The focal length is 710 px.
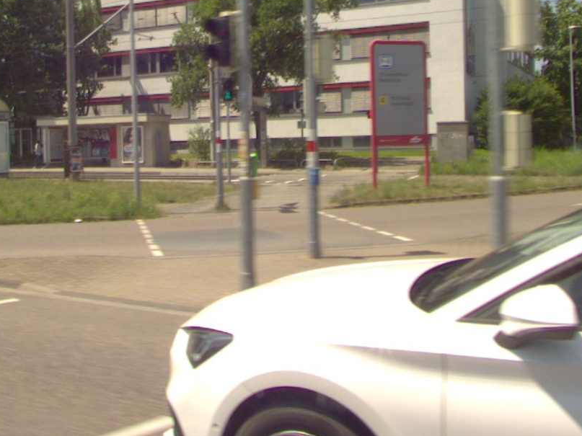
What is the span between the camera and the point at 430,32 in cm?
4243

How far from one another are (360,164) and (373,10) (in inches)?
495

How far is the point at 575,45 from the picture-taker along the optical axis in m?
44.7

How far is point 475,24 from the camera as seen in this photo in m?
48.2

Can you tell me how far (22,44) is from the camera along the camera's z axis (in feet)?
122

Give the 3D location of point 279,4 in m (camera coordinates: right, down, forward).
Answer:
(-0.55, -9.56, 32.54)

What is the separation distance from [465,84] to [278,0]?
14.4 m

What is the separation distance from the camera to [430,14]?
42.3 metres

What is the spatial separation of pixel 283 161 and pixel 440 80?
42.8 feet

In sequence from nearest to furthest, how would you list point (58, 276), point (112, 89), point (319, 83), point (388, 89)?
point (58, 276) < point (319, 83) < point (388, 89) < point (112, 89)

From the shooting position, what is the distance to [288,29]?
109ft

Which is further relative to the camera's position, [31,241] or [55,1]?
[55,1]

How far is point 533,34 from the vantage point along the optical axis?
6.54 metres

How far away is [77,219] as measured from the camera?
15124 millimetres

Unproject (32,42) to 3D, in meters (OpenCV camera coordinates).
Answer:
(-14.44, -9.40, 37.52)

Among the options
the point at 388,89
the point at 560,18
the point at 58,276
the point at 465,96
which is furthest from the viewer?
the point at 560,18

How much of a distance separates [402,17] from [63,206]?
31693 millimetres

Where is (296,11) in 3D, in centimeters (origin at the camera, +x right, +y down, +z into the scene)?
(27, -943, 3330)

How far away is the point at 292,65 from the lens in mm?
33586

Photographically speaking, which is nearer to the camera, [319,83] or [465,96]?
[319,83]

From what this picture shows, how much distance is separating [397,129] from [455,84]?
25.0m

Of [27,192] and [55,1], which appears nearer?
[27,192]

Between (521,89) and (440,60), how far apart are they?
468 cm
